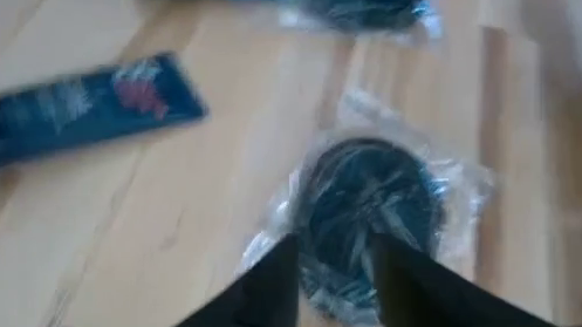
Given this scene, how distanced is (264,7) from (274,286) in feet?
0.697

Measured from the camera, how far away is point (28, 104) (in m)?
0.166

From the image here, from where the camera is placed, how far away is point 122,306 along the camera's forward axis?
0.156 metres

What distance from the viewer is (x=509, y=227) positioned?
0.201 meters

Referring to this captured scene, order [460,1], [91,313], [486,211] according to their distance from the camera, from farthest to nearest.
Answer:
[460,1]
[486,211]
[91,313]

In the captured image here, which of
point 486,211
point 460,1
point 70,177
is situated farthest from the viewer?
point 460,1

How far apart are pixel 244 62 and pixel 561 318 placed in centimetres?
21.8

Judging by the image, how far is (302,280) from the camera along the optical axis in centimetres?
16.8

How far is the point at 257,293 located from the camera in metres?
0.068

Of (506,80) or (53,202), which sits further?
(506,80)

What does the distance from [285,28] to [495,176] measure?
6.11 inches

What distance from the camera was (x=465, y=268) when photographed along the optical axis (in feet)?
0.610

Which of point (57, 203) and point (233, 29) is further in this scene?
point (233, 29)

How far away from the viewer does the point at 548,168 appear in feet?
0.734

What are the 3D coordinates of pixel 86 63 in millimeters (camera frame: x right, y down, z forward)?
(-109, -53, 207)

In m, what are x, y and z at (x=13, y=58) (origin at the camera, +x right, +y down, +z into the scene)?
(-0.143, -0.054, 0.202)

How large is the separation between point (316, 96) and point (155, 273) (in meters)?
0.127

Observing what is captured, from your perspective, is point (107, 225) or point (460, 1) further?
point (460, 1)

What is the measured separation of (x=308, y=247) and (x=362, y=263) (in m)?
0.026

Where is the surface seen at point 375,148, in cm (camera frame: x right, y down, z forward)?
(4.6, -0.8, 20.7)

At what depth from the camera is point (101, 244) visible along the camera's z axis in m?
0.166

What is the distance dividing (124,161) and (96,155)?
13 millimetres

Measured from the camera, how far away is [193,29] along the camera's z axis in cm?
23.0
